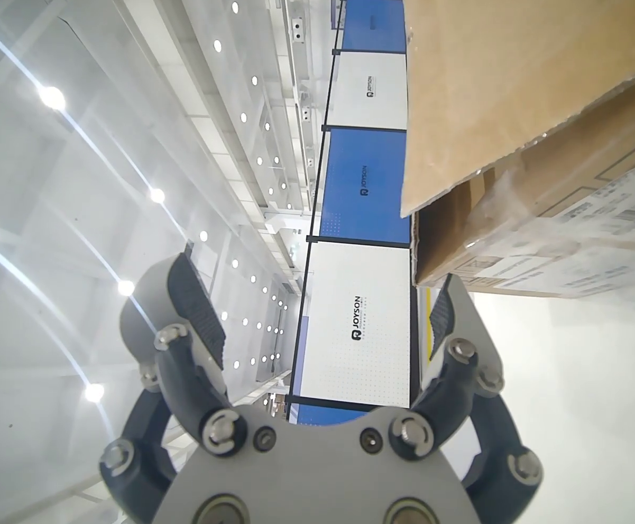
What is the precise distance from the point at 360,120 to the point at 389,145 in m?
0.485

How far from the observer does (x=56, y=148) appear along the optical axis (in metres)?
4.876

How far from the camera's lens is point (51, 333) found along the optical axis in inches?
202.97

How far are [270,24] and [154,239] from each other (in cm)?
752.0

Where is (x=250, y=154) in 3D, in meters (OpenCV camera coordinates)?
(-2.520, -4.100, 9.508)

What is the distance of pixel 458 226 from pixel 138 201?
27.833ft

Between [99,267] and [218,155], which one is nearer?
[99,267]

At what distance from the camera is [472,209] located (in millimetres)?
156

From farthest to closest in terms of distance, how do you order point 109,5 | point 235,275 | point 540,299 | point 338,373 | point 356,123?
point 235,275 → point 109,5 → point 356,123 → point 338,373 → point 540,299

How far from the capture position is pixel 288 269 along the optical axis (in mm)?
12635

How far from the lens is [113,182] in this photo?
609.2cm

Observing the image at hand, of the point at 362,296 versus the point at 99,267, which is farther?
the point at 99,267

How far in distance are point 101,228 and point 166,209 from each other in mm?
1987

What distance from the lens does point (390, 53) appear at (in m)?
3.263

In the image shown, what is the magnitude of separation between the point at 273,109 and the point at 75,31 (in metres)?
6.020

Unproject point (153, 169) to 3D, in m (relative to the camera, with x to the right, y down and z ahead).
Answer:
(-4.719, -2.658, 7.066)

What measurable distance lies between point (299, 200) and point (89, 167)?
25.365ft

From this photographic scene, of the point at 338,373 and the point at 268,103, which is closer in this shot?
the point at 338,373

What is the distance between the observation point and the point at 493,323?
36.8 centimetres

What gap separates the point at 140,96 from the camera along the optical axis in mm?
6375

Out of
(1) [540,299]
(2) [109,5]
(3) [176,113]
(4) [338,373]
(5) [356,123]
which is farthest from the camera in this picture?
(3) [176,113]

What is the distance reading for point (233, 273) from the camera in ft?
34.580

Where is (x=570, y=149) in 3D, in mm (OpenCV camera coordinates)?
(94, -42, 87)
